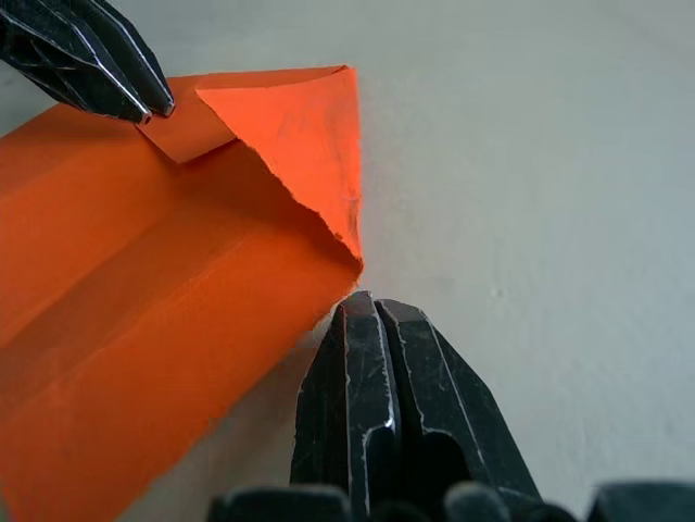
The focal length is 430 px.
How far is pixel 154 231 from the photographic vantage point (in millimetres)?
139

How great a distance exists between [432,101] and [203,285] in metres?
0.12

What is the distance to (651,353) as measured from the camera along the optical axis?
10.2 cm

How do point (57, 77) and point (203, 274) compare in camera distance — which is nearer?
point (203, 274)

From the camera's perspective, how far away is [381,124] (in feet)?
0.52

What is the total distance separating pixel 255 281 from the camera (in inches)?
4.17

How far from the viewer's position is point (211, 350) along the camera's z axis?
9.7 cm

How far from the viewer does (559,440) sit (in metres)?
0.09

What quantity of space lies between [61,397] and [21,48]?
0.373 feet

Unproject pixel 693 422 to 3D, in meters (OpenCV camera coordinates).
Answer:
(0.076, 0.036, 0.092)

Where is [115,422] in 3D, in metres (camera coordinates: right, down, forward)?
(-0.048, 0.034, 0.087)

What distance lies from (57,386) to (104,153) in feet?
0.29

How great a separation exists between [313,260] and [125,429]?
55 mm

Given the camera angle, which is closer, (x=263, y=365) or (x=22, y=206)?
(x=263, y=365)

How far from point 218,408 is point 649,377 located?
0.10 m

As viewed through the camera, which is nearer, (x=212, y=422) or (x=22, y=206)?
(x=212, y=422)

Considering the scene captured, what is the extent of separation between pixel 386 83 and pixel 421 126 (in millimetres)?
32

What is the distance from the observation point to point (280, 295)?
105 millimetres

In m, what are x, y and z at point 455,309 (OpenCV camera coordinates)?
(0.029, 0.014, 0.114)

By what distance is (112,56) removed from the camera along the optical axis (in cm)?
13.5

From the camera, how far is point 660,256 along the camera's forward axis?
0.387 feet
